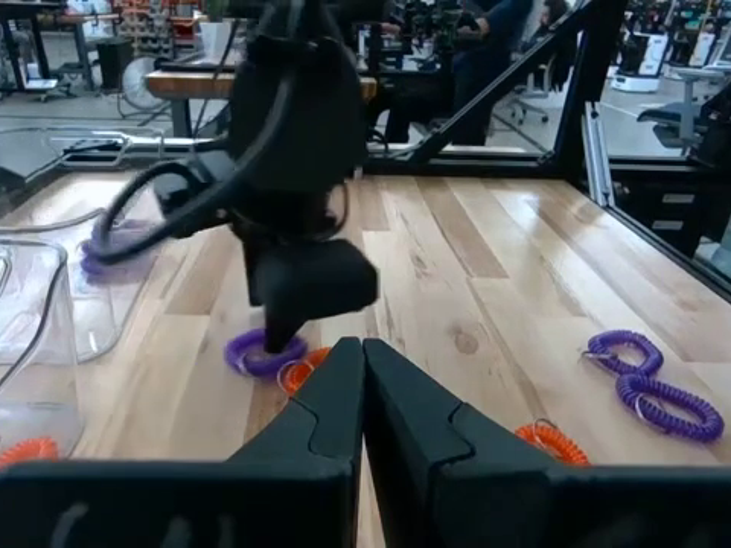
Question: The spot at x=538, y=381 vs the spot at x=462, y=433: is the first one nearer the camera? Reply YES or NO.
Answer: NO

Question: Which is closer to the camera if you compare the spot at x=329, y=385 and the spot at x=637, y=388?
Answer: the spot at x=329, y=385

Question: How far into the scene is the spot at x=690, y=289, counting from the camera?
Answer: 47.0 cm

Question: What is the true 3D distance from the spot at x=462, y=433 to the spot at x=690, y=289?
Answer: 49.1 cm

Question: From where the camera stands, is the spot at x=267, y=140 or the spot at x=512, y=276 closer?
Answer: the spot at x=267, y=140

